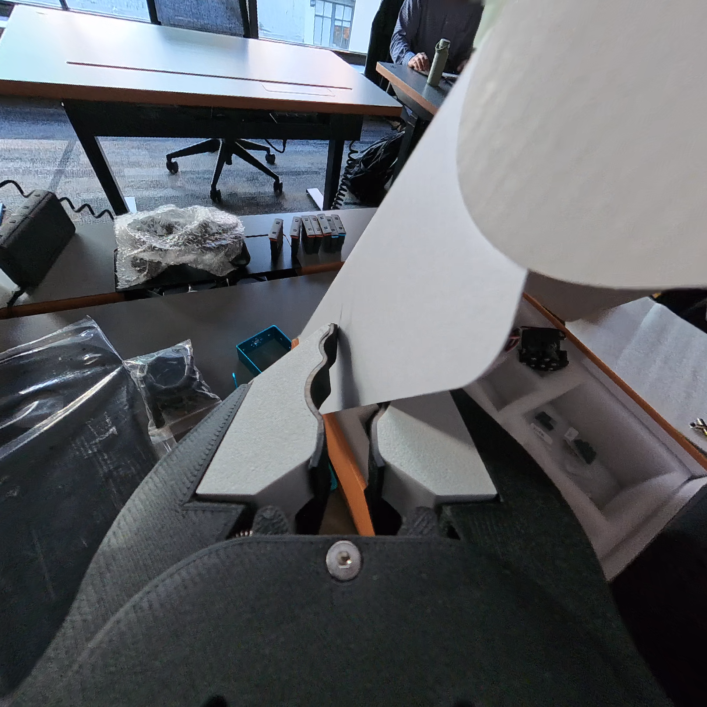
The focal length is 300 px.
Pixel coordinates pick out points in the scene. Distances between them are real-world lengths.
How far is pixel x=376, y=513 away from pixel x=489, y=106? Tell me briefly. The 3D distance between pixel x=376, y=513 and pixel x=489, y=106 comes to 23.2 cm.
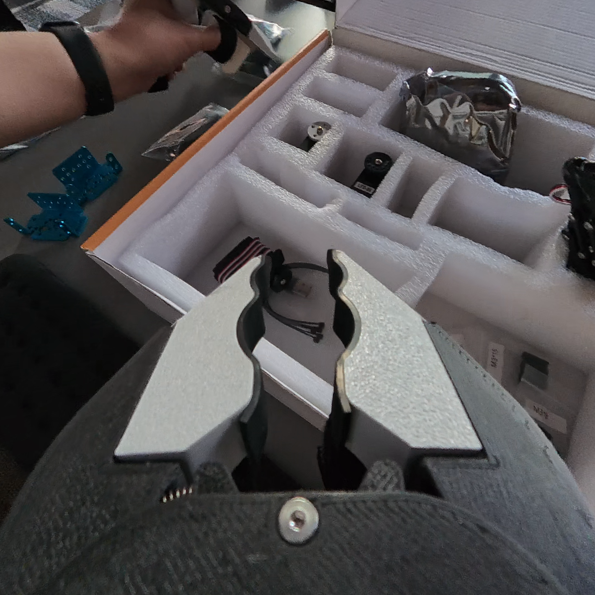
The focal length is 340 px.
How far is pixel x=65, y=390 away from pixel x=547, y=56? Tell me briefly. The 3D distance between pixel x=65, y=390 and pixel x=547, y=56 comes to 44.1 cm.
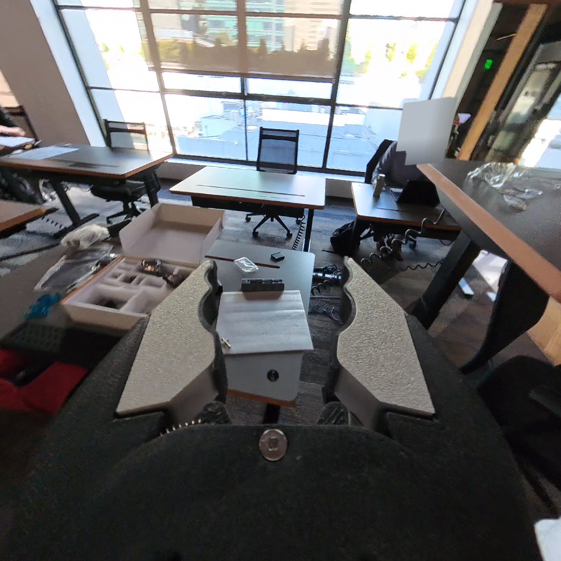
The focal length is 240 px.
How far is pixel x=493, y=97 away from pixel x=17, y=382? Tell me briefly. The 3D distance between pixel x=493, y=97 and pixel x=17, y=382 comes to 438.5 cm.
